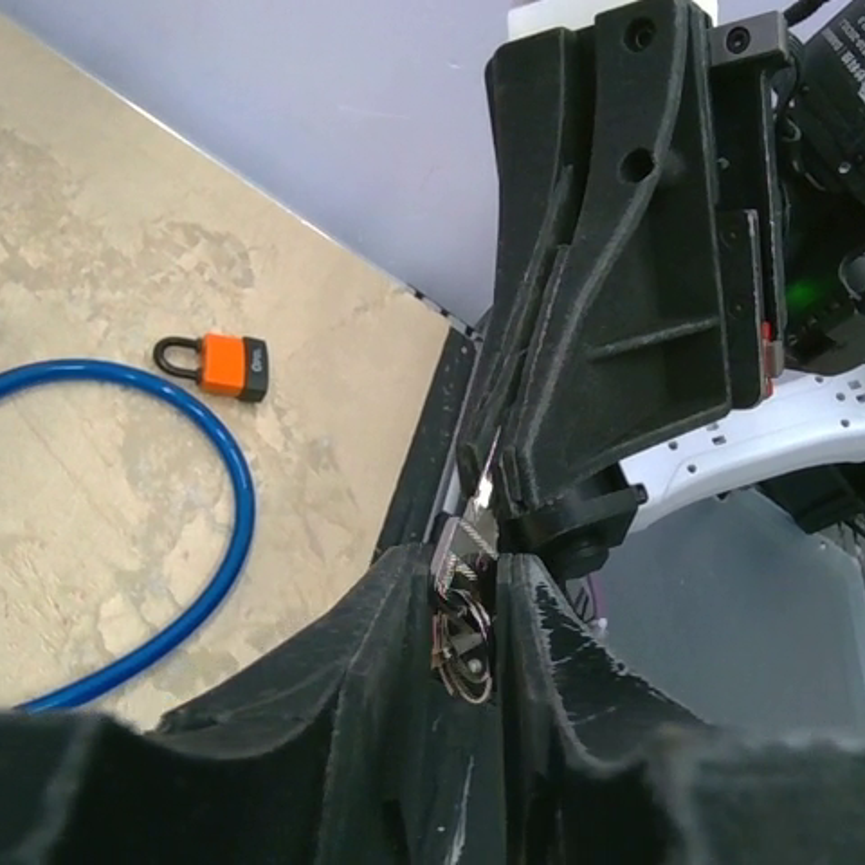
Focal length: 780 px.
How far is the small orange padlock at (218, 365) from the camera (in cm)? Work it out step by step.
Physical span ≈ 7.3 cm
Edge pixels: (154, 359), (269, 371)
Span in pixels = √((269 - 154)² + (371 - 359)²) = 116 px
Distance from the camera = focal length × physical span / span in pixels = 780 × 7.3 / 116 = 49.1 cm
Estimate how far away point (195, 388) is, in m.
0.514
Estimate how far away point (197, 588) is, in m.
0.441
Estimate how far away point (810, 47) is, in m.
0.244
